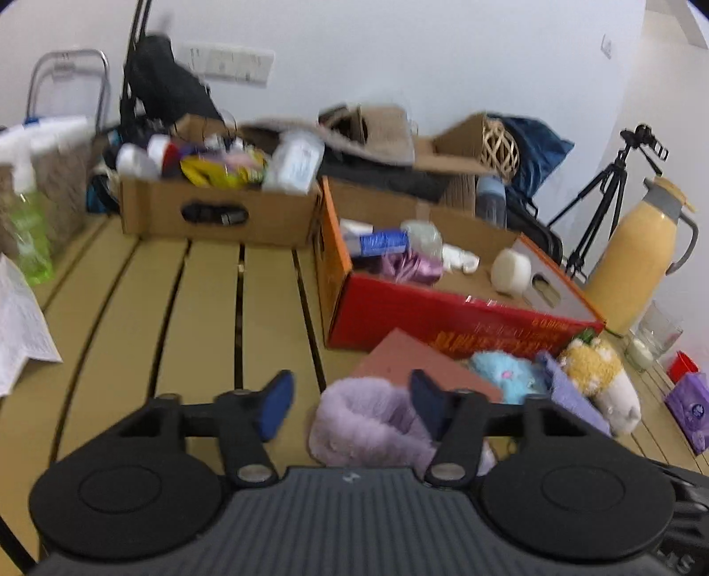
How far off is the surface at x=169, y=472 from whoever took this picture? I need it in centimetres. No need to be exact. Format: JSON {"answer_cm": 5}
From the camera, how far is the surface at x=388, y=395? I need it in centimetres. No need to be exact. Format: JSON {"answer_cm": 17}
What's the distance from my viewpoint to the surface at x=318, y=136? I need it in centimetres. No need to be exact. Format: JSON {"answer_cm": 47}
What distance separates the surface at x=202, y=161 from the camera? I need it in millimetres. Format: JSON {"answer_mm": 310}
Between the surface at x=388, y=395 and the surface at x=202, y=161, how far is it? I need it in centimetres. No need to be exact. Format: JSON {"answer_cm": 30}
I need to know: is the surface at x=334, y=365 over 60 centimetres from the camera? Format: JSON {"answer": false}
